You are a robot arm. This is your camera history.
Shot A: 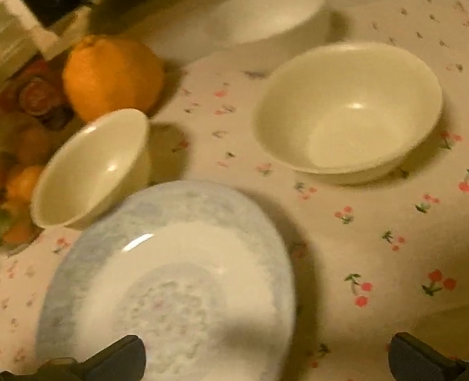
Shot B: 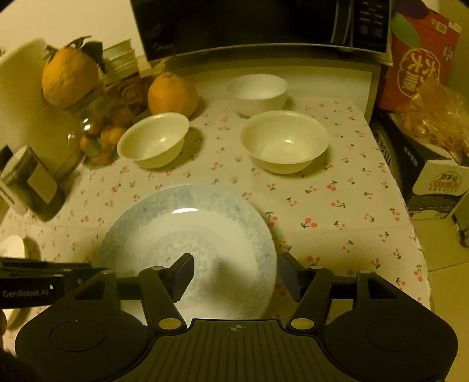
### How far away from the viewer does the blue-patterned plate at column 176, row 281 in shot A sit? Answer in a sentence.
The depth is 23.0 centimeters.

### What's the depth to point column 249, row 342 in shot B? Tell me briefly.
Approximately 4.8 centimeters.

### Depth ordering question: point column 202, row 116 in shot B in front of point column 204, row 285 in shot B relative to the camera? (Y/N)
N

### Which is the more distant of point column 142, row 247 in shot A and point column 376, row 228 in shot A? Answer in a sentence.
That's point column 142, row 247 in shot A.

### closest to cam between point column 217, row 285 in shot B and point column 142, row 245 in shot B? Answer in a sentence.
Point column 217, row 285 in shot B is the nearer one.

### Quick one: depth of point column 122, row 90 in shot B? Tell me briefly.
Estimated at 37.9 centimeters.

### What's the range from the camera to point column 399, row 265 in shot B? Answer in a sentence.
It's roughly 18.3 centimeters from the lens.

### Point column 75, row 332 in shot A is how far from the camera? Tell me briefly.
24.0 centimeters.

